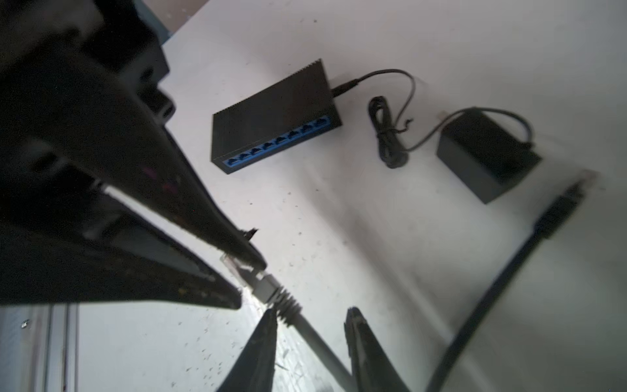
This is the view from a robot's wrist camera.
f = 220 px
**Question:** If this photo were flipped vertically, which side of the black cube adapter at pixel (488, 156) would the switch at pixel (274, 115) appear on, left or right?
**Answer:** Left

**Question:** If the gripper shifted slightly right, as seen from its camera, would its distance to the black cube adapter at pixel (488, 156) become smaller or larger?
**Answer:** Smaller

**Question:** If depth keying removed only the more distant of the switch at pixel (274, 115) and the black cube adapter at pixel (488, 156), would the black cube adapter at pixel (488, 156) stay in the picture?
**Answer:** Yes

